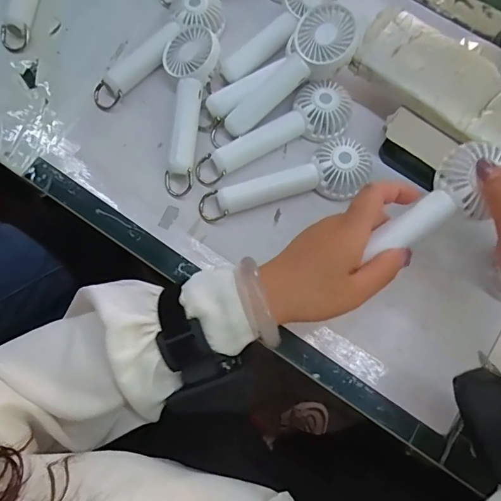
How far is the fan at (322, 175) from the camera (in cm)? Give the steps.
Endpoints: (207, 222), (369, 153)
Actual size ≈ 16.4 cm
Size in pixels = √((369 − 207)² + (222 − 153)²) = 176 px
Focal length ≈ 420 px
Depth = focal length × actual size / size in pixels = 420 × 16.4 / 176 = 39.1 cm
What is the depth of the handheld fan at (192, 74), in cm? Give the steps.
Endpoints: (202, 25), (168, 192)
Actual size ≈ 16.6 cm
Size in pixels = √((202 − 168)² + (192 − 25)²) = 170 px
Depth = focal length × actual size / size in pixels = 420 × 16.6 / 170 = 41.0 cm
